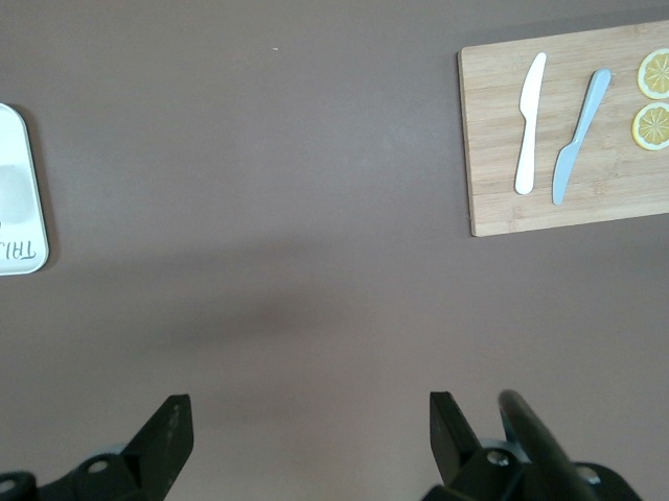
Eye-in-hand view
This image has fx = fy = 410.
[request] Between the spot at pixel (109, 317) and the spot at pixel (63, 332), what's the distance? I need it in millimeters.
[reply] 69
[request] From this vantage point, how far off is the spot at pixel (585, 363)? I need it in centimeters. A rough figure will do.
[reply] 57
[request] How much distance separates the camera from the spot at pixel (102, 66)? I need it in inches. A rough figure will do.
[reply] 20
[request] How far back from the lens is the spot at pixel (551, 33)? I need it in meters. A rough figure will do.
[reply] 0.51
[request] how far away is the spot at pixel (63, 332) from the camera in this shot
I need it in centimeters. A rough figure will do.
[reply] 56
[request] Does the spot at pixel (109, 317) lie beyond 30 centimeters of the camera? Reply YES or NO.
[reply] YES.
